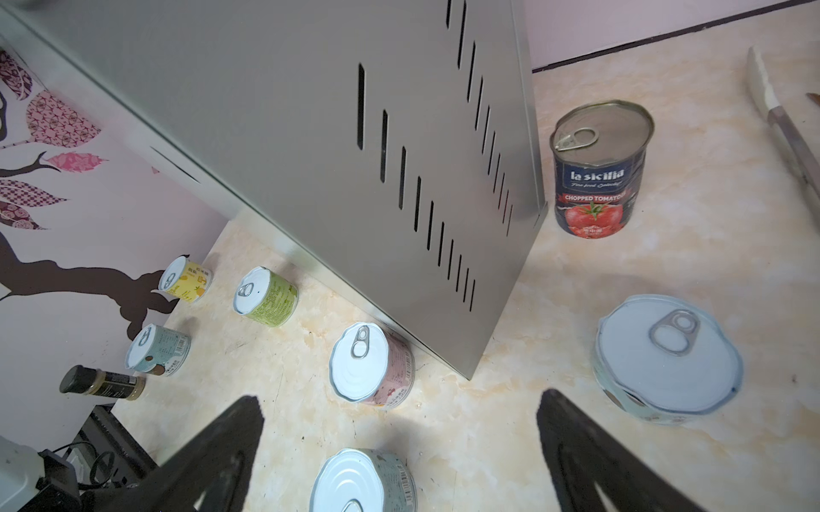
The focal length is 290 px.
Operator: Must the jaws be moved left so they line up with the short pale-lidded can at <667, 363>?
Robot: No
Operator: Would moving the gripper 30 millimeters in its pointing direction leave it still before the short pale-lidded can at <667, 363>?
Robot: Yes
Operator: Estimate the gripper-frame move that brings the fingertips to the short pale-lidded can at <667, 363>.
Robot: Right: 180 millimeters / down: 65 millimeters / forward: 72 millimeters
